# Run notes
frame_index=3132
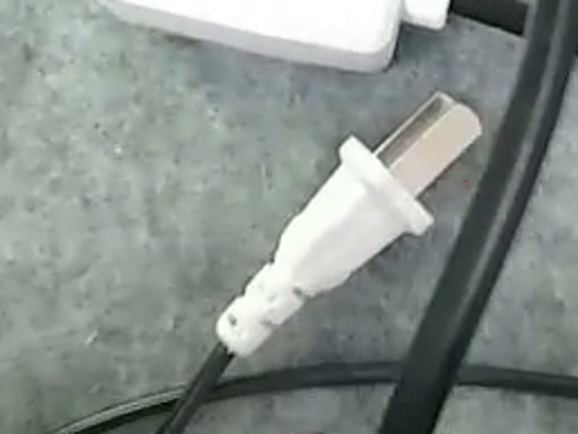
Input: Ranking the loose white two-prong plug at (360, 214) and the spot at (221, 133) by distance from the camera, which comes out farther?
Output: The spot at (221, 133)
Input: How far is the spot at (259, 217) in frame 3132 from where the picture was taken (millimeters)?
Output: 179 mm
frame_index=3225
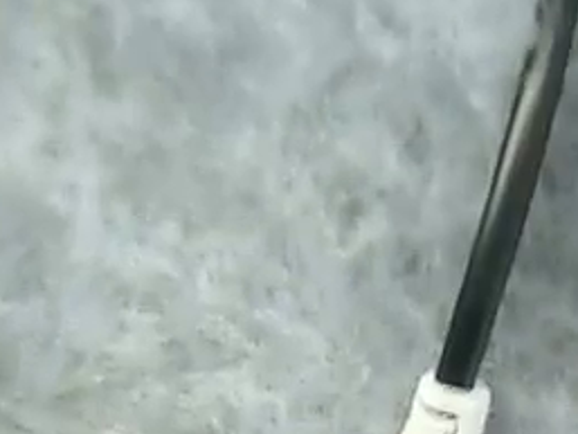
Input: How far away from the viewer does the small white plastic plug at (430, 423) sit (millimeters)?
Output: 139 mm
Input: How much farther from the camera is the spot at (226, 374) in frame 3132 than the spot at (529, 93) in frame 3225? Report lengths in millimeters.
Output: 51 mm
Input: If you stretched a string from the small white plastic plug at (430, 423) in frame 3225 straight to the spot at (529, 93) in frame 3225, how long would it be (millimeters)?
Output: 48 mm
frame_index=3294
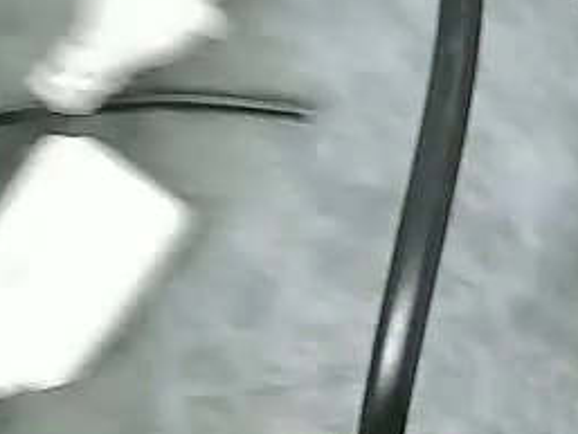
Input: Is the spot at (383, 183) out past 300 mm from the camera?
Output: No
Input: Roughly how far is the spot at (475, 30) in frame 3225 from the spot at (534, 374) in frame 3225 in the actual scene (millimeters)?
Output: 47 mm
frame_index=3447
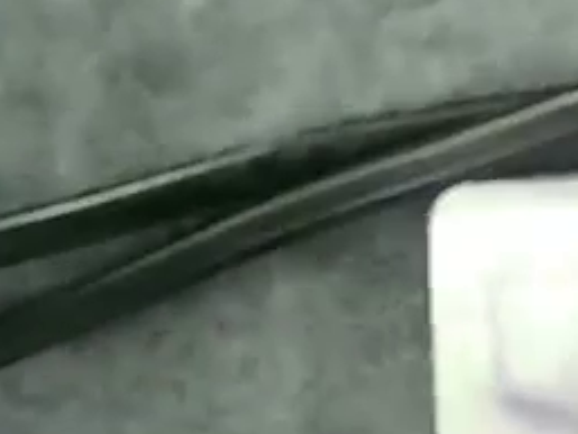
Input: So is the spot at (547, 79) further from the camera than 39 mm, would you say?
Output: Yes
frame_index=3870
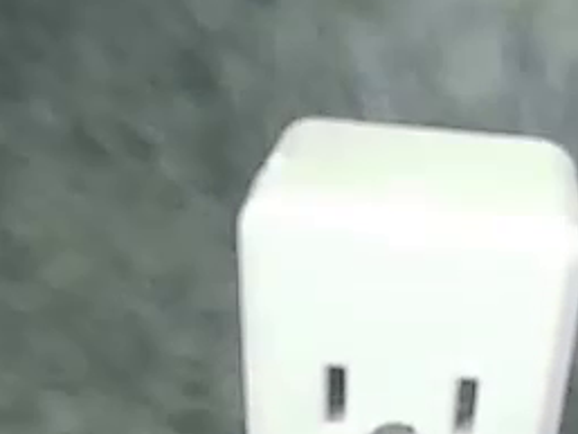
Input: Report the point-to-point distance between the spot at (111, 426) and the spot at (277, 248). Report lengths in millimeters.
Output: 53 mm
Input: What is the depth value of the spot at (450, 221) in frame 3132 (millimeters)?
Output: 172 mm
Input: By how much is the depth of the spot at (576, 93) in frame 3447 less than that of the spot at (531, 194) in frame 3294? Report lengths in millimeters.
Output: 133 mm
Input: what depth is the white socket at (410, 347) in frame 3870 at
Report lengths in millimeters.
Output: 96 mm
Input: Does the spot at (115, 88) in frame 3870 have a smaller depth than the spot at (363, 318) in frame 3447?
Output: No
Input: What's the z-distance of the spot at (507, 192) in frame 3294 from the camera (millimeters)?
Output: 228 mm
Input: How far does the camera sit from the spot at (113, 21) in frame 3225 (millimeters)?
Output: 134 mm
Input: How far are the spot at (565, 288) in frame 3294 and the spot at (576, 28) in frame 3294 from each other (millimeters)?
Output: 59 mm
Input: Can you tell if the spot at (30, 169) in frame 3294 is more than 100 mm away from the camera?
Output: Yes
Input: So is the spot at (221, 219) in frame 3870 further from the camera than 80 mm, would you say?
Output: Yes
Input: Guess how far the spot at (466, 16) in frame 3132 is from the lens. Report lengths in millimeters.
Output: 173 mm
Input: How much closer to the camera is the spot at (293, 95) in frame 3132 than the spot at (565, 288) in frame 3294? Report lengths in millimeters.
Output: 46 mm
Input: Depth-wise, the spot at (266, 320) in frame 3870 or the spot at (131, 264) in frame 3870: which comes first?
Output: The spot at (266, 320) in frame 3870
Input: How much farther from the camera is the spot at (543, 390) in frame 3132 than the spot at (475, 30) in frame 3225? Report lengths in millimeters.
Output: 36 mm
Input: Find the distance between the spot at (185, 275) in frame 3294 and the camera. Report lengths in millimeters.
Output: 237 mm
